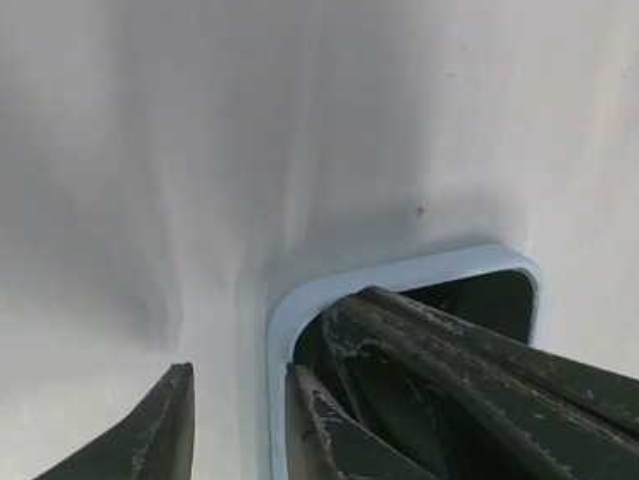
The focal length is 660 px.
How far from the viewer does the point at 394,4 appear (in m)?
0.141

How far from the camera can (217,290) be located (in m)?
0.149

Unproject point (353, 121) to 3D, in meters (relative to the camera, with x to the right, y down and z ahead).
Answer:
(0.007, -0.025, 0.147)

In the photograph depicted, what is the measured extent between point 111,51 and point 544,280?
0.133m

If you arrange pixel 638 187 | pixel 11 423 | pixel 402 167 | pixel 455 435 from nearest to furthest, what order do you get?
1. pixel 455 435
2. pixel 11 423
3. pixel 402 167
4. pixel 638 187

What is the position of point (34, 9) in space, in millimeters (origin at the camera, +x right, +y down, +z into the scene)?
(-48, -39, 111)

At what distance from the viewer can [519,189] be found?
177 mm

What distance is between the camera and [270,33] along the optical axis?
131 mm

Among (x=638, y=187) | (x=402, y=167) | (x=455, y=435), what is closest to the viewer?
(x=455, y=435)

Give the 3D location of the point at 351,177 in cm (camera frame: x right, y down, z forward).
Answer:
(0.7, -1.4, 15.3)

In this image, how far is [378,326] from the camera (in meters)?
0.139

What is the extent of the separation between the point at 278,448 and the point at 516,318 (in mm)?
73

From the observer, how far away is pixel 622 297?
0.213 m

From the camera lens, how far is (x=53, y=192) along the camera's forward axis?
124mm

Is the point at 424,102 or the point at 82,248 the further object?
the point at 424,102

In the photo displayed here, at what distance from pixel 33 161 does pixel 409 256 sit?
9.2 centimetres

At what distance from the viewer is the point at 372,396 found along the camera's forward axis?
0.143m

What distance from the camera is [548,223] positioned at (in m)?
0.187

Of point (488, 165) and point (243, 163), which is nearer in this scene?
point (243, 163)

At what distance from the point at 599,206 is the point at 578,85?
0.123 ft

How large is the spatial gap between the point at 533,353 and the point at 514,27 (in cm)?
7.4

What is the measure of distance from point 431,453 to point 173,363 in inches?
2.43
